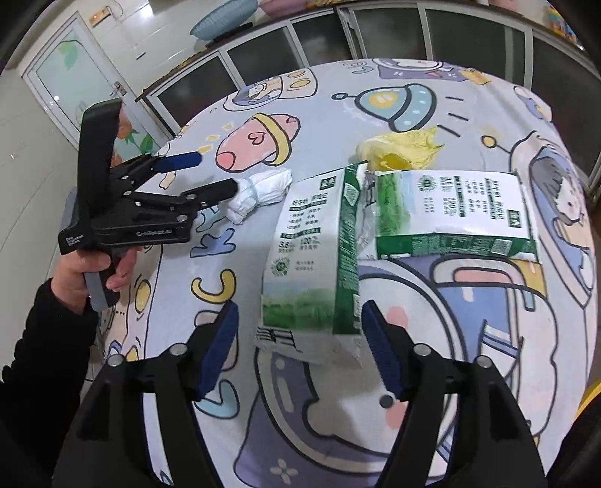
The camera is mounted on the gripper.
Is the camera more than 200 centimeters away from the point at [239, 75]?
no
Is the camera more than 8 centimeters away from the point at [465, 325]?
yes
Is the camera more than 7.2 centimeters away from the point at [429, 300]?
yes
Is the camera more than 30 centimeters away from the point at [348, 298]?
no
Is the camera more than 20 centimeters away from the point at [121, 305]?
yes
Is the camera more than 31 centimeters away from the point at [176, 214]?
no
